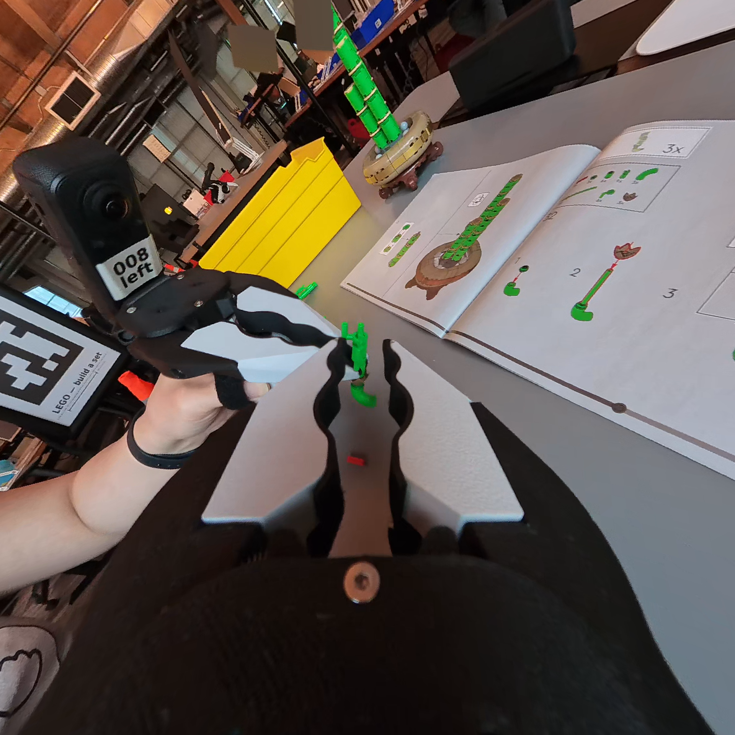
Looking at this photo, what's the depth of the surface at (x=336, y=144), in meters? About 4.361 m.
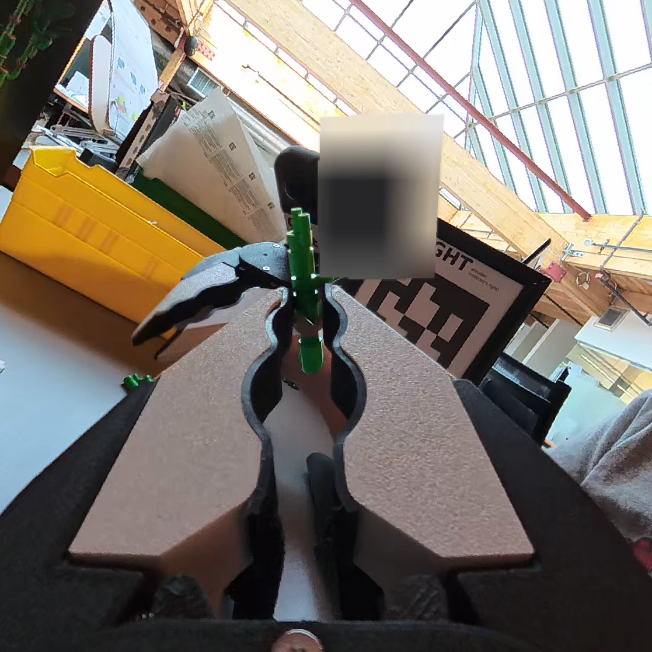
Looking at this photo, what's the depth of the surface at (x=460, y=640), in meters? About 0.052 m.
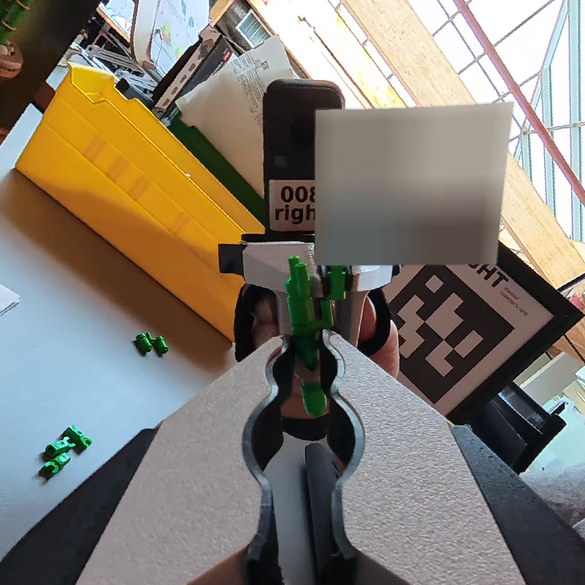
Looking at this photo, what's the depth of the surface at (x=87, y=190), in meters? About 0.467 m.
